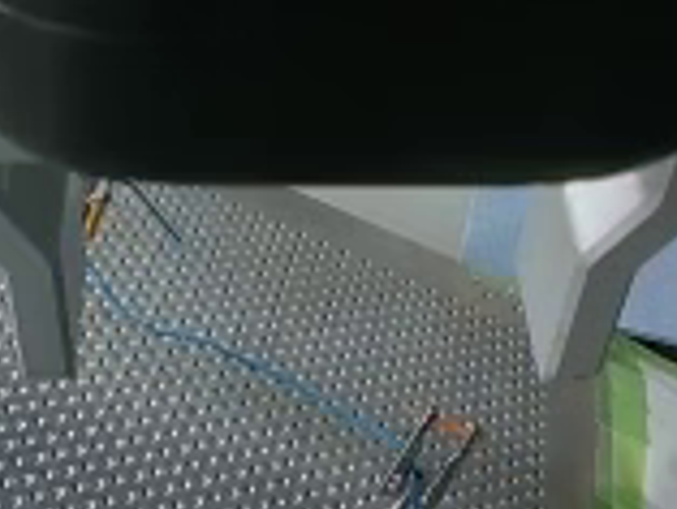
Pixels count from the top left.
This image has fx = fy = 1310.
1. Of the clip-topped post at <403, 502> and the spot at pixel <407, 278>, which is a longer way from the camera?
the spot at pixel <407, 278>
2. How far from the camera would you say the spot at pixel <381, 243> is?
114.5 cm
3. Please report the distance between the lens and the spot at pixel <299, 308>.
101.8 cm
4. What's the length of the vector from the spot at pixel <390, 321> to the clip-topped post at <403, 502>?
23.2 cm
